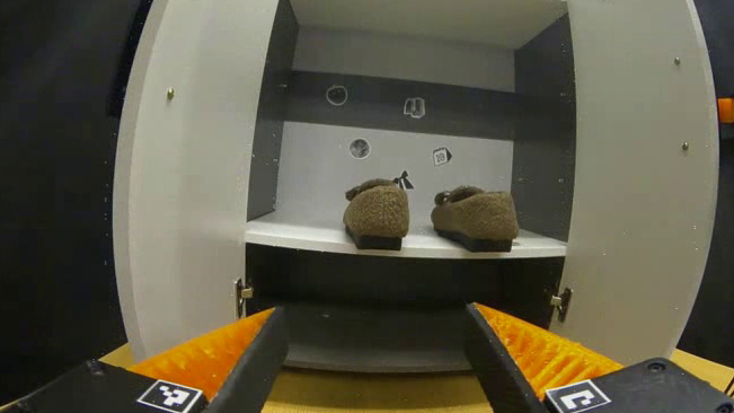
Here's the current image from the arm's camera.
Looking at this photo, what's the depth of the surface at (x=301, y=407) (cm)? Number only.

48.3

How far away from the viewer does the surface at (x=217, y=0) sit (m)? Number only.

0.247

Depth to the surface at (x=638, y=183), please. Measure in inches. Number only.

12.3

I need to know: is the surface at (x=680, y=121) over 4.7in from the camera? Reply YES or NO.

YES

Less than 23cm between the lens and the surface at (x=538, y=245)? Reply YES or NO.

NO

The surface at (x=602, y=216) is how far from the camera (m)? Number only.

0.381

